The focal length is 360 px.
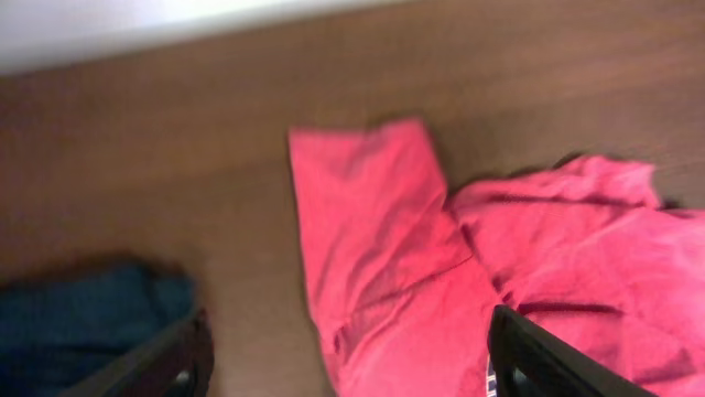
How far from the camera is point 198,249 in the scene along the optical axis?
33.8 cm

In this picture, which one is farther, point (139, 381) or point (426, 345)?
point (426, 345)

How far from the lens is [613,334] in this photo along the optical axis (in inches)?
12.90

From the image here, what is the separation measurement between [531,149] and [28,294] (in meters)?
0.481

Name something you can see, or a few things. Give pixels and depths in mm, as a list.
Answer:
- navy garment (77, 321): 303 mm

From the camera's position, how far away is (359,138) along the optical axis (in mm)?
351

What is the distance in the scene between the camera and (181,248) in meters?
0.338

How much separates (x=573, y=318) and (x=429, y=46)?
0.294 m

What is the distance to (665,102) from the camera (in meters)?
0.362

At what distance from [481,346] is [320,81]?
0.972 feet

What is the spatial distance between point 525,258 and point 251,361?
10.80 inches

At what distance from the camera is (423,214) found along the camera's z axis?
34.4cm

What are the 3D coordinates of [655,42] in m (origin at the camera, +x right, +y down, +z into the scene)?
(0.313, -0.162, 0.367)

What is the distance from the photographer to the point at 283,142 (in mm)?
348

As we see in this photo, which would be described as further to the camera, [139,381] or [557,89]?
[557,89]

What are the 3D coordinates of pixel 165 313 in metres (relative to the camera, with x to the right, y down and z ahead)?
(-0.166, 0.101, 0.313)

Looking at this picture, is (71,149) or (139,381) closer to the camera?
(139,381)

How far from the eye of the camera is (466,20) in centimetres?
36.3
